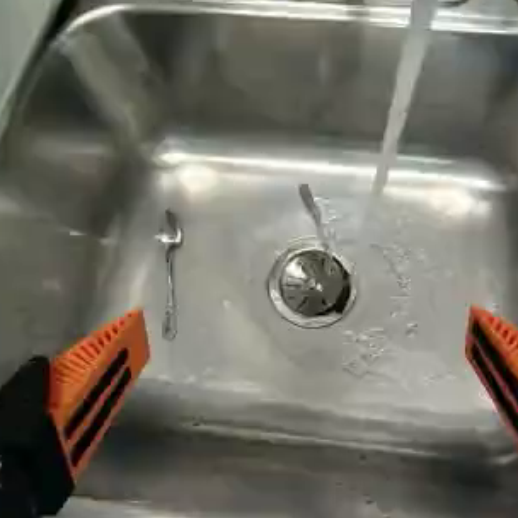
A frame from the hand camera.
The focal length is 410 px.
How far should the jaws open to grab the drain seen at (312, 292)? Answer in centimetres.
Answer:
11.0 centimetres
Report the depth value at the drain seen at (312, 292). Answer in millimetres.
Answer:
515 millimetres
